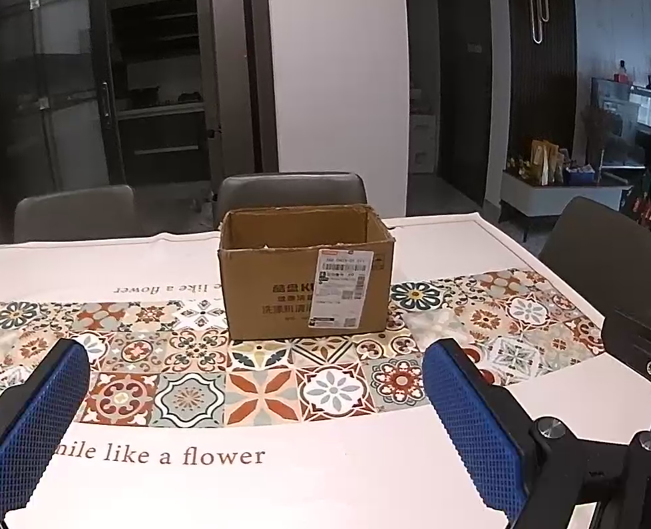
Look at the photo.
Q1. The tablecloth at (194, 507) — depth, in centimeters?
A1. Roughly 33.8 cm.

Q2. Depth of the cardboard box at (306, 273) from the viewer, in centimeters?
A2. It's 53.6 cm away.

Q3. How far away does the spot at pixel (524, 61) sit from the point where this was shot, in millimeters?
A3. The spot at pixel (524, 61) sits about 2353 mm away.

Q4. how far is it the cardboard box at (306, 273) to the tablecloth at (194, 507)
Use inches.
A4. They're about 12.5 in apart.

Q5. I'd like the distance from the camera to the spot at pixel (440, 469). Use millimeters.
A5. Approximately 390 mm.

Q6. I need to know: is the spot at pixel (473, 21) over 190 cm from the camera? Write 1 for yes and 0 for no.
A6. 1

